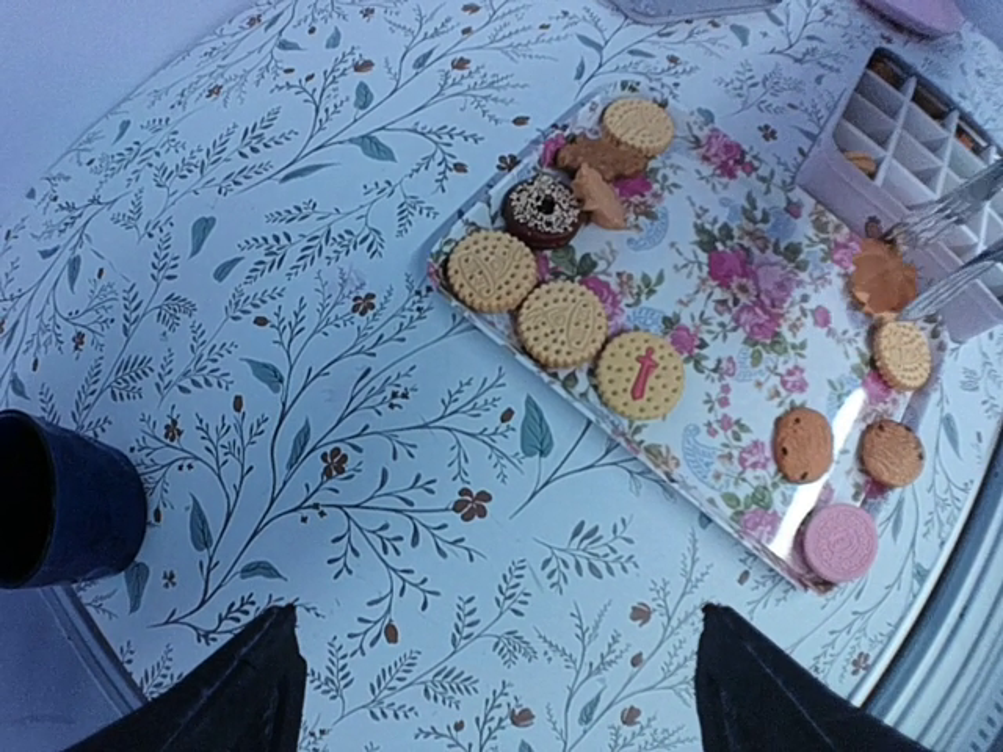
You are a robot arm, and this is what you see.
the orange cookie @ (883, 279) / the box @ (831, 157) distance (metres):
0.082
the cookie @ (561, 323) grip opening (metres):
0.047
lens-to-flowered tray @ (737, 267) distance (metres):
0.298
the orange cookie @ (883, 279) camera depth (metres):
0.269
